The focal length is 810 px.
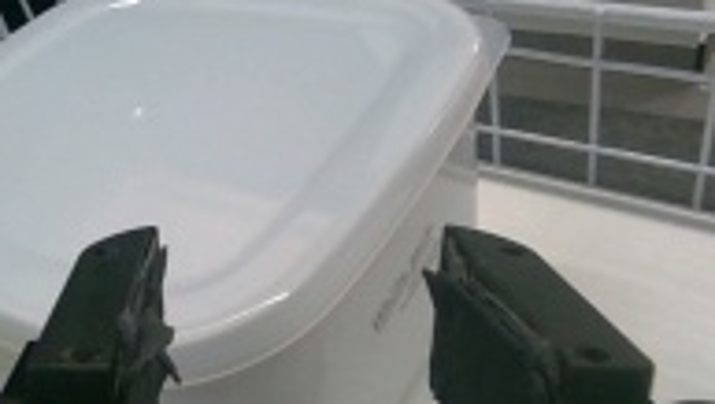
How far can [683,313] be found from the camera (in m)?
0.189

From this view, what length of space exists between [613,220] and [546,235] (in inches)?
0.66

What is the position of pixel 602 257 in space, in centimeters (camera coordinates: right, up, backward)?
(5.8, -1.4, -20.5)

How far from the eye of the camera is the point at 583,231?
21.2 cm

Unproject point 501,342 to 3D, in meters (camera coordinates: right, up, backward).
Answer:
(0.014, -0.014, -0.082)

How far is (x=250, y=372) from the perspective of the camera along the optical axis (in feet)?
0.420

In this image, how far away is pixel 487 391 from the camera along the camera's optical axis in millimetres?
86

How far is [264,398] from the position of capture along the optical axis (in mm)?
135

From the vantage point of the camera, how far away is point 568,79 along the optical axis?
1.796m

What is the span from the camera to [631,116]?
1677 mm

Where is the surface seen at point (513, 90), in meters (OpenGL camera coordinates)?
(0.320, 0.233, -1.797)

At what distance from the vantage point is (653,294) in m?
0.194

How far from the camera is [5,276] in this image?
0.127 metres
